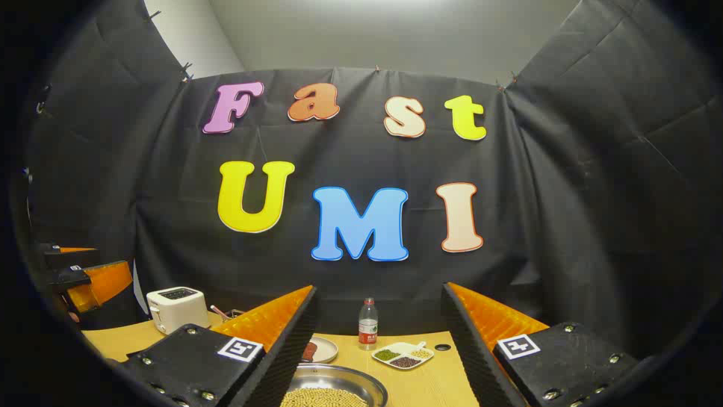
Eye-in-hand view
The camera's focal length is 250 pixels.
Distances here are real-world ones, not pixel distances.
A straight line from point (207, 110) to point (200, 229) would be sixty-six centimetres long.
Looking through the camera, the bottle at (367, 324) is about sixty-seven centimetres away.
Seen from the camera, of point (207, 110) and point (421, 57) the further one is point (421, 57).
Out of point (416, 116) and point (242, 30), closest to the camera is point (416, 116).
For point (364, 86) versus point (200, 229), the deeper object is point (364, 86).
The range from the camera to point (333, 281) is eighty-three centimetres.
